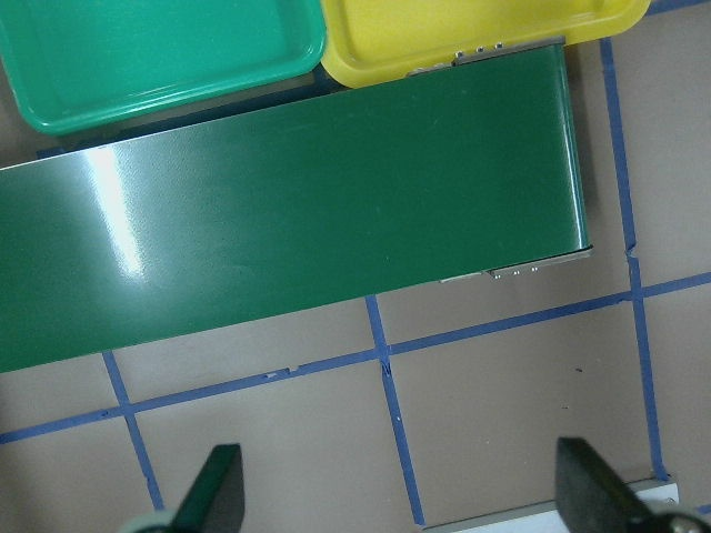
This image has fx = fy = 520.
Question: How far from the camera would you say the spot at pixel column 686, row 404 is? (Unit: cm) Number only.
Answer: 49.2

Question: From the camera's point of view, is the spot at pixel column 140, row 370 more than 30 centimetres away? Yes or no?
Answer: yes

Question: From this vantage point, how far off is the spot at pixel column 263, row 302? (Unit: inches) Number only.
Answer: 15.4

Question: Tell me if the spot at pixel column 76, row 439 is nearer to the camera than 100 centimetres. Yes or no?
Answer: yes

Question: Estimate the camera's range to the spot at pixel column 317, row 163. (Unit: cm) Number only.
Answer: 37.4

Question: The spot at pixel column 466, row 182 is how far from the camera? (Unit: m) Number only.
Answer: 0.377

